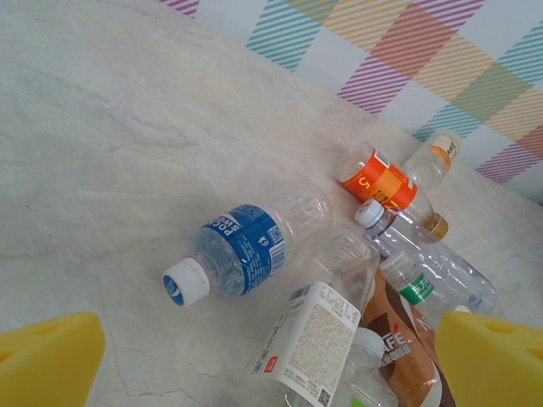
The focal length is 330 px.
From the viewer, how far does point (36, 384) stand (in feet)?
0.225

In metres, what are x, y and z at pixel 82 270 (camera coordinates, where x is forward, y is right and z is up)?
(0.241, -0.134, -0.048)

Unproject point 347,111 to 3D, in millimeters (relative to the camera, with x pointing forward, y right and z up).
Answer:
(549, 133, 154)

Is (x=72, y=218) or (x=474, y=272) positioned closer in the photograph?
(x=72, y=218)

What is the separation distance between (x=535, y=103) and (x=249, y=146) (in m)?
0.515

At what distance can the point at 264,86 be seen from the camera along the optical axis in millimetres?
476

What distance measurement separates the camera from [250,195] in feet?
1.166

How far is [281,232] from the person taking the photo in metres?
0.265

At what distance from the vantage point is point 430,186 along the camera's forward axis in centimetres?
49.4

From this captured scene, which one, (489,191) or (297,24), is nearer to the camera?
(297,24)

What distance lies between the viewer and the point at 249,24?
1.634 feet

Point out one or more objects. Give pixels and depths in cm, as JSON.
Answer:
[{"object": "blue-labelled bottle", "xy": [243, 250], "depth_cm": 23.9}]

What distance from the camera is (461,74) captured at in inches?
20.88

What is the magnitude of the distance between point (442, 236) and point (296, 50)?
0.349m

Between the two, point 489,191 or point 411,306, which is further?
point 489,191

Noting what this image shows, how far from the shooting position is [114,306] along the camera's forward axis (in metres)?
0.238

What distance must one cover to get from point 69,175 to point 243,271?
16.8 cm

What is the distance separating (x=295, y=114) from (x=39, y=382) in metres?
0.447
